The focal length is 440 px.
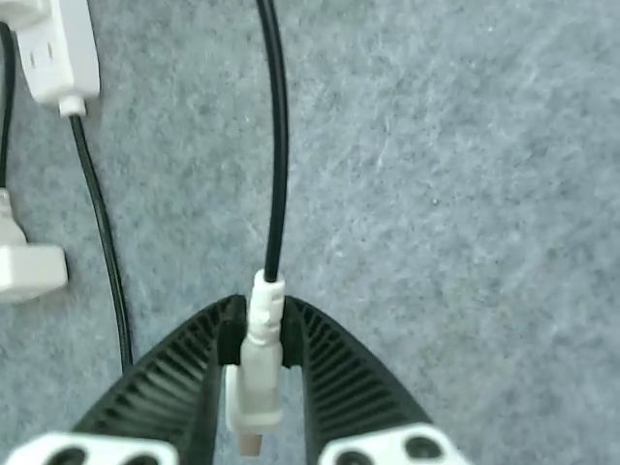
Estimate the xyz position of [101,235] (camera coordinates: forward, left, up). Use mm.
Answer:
(253, 115, -4)

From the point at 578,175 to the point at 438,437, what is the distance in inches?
3.99

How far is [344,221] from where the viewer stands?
0.589 ft

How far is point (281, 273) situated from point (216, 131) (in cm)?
7.4

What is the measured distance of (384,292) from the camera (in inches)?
6.83

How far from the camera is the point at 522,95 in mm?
143

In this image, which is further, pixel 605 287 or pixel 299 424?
pixel 299 424

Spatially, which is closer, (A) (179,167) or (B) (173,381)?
(B) (173,381)

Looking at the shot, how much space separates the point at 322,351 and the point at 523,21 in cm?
12.1

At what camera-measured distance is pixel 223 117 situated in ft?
0.671

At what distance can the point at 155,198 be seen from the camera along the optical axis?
0.235m

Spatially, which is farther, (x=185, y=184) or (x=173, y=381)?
(x=185, y=184)

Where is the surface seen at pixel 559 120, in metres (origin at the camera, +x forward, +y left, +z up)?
(0.139, -0.081, 0.034)

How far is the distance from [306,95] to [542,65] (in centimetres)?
8.6

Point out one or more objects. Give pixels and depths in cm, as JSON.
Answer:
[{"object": "white two-prong plug", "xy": [257, 368], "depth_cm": 11.8}]

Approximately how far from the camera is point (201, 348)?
4.07 inches

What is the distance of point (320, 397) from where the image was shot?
0.301 ft

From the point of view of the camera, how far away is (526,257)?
147 millimetres
